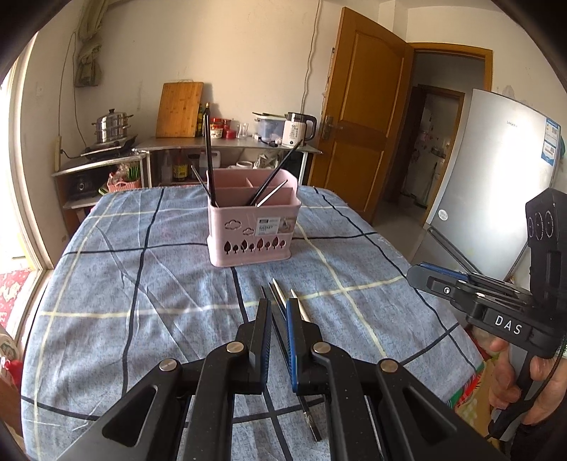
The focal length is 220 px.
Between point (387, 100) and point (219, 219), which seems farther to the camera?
point (387, 100)

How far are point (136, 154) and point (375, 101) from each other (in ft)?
5.636

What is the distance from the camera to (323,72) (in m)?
1.374

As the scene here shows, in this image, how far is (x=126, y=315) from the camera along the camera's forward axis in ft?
0.784

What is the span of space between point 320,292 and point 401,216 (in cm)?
291.0

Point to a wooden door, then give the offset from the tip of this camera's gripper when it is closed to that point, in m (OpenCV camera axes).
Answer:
[361, 116], offset (0.621, -1.040, 1.236)

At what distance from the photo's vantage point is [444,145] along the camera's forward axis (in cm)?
276.8

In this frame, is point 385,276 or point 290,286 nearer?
point 290,286

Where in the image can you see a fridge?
(496,177)

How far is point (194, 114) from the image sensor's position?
4.143 ft

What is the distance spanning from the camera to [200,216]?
1.538 feet

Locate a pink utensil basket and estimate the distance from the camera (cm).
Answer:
(252,227), 34.1 cm

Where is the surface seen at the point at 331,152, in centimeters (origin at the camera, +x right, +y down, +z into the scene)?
(38.3, -71.7, 149.7)

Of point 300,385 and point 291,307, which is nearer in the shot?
point 300,385

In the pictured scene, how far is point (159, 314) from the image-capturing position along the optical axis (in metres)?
0.255

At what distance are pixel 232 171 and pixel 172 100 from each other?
140.5 cm

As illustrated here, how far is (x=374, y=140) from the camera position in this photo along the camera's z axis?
60.22 inches

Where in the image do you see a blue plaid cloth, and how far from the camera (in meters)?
(142, 283), 0.290 meters

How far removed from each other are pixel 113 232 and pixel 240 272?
1.017ft

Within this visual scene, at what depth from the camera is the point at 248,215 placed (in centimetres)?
32.4

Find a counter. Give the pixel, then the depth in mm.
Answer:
(226, 144), 1211 mm

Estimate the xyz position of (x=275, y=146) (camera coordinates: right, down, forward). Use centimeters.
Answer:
(-3.5, -62.0, 123.7)
